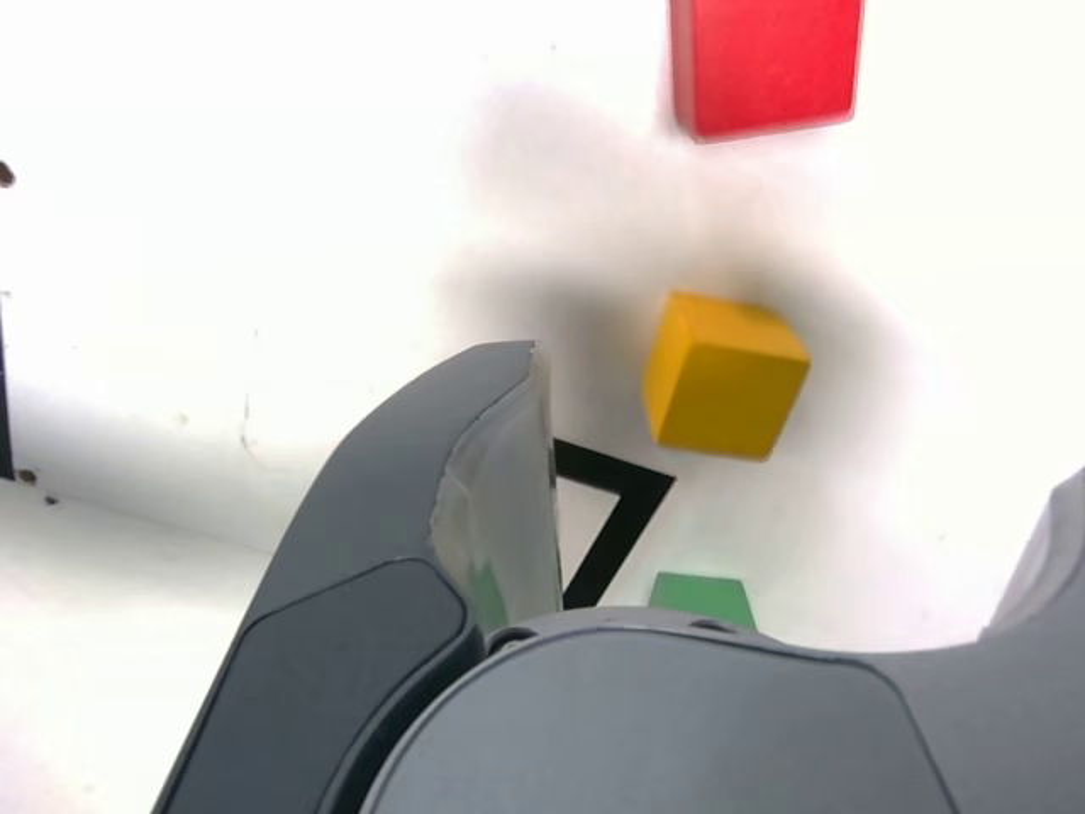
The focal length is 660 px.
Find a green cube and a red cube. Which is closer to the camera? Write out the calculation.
Green cube: at (699, 596), depth ≈ 29.9 cm
Red cube: at (767, 61), depth ≈ 16.0 cm
Depths: 16.0 < 29.9
Closer to the camera: red cube
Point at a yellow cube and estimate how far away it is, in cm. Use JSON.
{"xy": [728, 377], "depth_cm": 20.7}
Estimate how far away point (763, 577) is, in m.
0.309
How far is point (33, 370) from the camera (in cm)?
25.7
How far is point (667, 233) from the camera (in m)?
0.222
